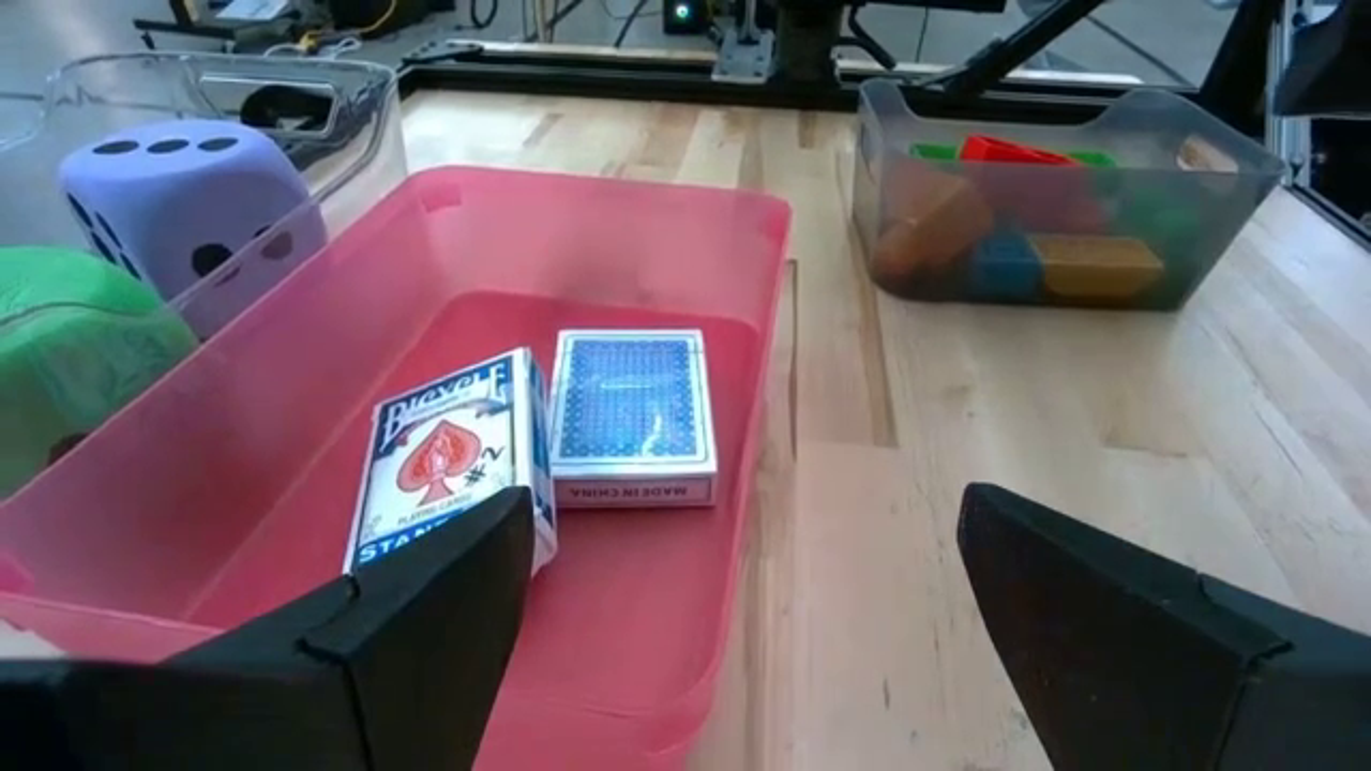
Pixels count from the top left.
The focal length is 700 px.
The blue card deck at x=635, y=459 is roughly 2.4 in across.
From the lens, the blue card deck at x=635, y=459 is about 10.1 in away.
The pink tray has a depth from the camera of 8.6 in.
